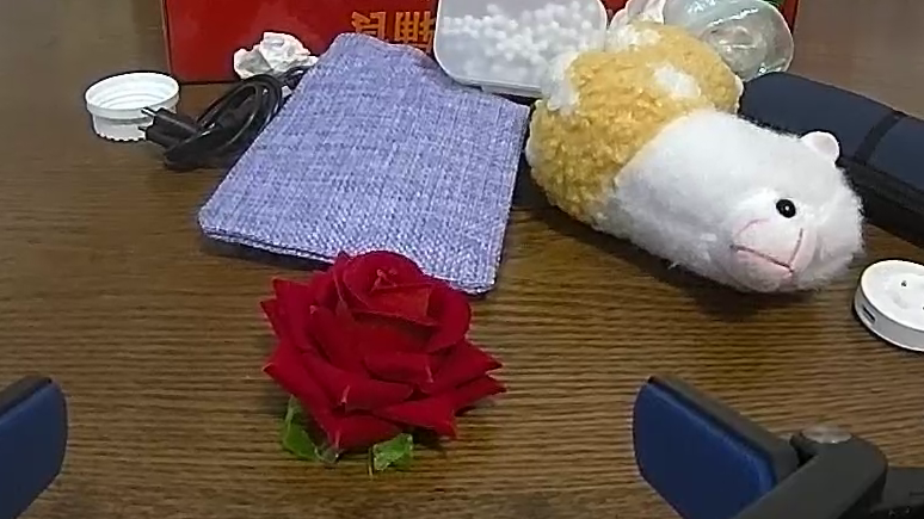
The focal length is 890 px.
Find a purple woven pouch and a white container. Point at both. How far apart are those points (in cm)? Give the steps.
Purple woven pouch: pixel (381, 154), depth ~ 31.0 cm
White container: pixel (500, 30), depth ~ 32.6 cm
Gap in the image plane ~ 6.5 cm
Depth gap = 32.6 - 31.0 = 1.6 cm
Straight-line distance = sqrt(gap in the image plane**2 + depth gap**2) = sqrt(6.5**2 + 1.6**2) = 6.7 cm
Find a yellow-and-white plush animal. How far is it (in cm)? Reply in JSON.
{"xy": [640, 143], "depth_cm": 27.3}
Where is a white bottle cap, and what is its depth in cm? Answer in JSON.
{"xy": [911, 304], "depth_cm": 24.6}
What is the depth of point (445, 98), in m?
0.339
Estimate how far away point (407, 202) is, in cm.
29.2
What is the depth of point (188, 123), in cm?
34.1
